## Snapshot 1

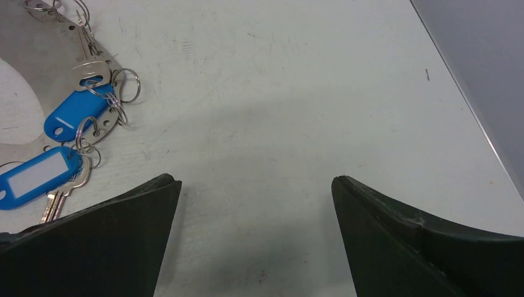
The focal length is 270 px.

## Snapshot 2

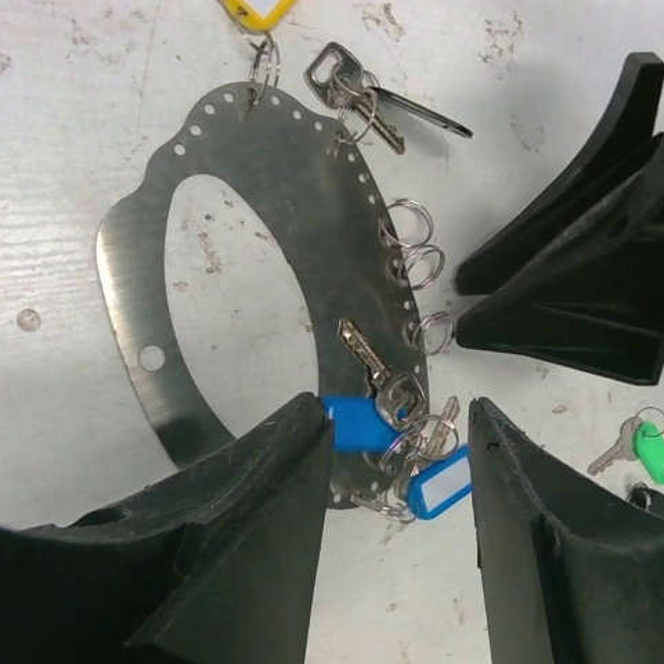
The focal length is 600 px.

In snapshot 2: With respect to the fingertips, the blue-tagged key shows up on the right side of the frame.
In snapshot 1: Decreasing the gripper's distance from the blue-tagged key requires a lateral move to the left.
